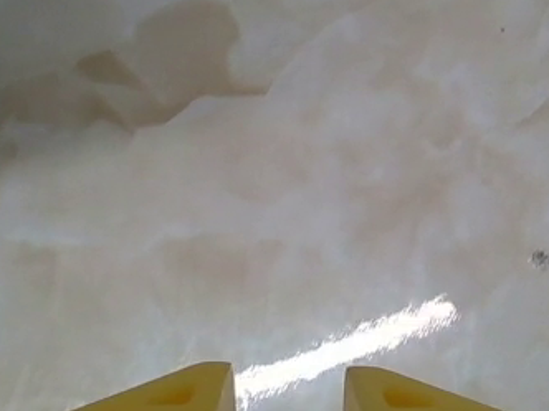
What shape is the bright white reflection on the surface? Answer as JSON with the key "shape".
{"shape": "long narrow streak"}
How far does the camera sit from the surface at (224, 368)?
9.0 centimetres.
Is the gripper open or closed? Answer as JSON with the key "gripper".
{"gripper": "open"}
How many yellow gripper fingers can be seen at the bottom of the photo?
Two fingers
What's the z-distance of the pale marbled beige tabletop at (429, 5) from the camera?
17.5 centimetres.
